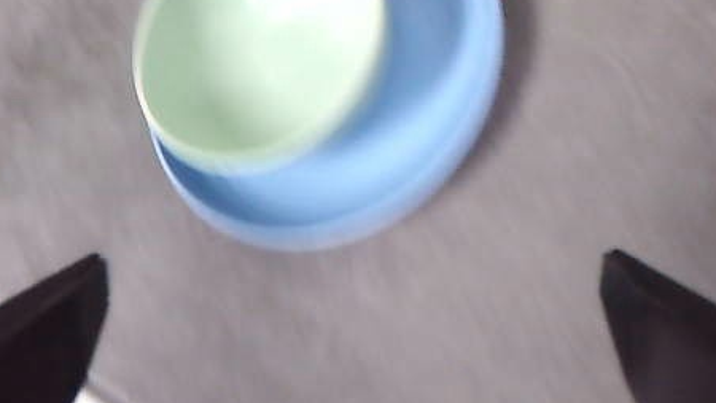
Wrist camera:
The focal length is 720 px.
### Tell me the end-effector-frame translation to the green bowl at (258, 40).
left by 53 mm, down by 39 mm and forward by 277 mm

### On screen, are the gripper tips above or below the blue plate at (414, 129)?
below

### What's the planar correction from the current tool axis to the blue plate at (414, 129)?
right by 29 mm and down by 67 mm

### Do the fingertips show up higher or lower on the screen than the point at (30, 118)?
lower

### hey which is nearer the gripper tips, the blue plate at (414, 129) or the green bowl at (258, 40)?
blue plate

